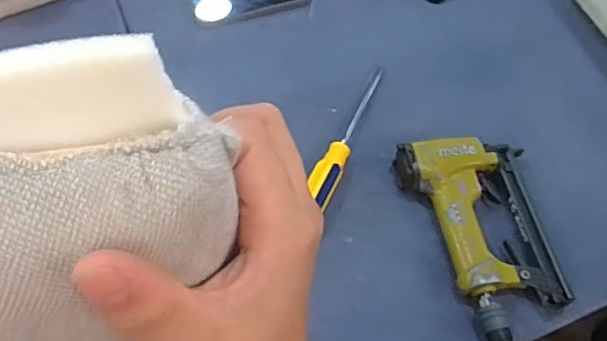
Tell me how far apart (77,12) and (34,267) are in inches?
27.55

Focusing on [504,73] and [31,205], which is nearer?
[31,205]

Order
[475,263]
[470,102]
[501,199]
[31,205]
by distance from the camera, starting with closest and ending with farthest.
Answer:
[31,205] < [475,263] < [501,199] < [470,102]

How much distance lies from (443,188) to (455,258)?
75mm

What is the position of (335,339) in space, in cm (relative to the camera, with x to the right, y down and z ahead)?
(3.0, 16.1, 53.6)

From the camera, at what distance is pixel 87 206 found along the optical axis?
0.570 ft

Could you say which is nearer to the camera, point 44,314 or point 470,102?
point 44,314

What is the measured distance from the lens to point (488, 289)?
1.768 ft

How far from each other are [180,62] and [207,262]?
550mm

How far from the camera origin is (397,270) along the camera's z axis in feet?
1.881

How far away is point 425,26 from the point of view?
75.9 cm

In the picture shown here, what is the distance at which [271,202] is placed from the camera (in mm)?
221

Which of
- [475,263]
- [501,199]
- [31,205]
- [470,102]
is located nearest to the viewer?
[31,205]

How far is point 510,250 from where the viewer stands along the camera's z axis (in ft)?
1.908

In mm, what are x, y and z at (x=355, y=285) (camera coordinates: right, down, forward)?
(52, 116, 565)

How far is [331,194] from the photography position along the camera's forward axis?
596 mm

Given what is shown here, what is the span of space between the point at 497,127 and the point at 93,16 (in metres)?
0.564

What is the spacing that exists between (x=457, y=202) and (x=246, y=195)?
0.406 metres

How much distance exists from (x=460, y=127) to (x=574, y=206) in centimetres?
15.5

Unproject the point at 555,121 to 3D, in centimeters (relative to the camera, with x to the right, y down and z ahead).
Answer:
(30.1, -5.8, 66.9)

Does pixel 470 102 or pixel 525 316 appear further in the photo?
pixel 470 102

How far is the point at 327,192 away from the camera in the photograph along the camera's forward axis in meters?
0.591

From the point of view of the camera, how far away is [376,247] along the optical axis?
58.7cm
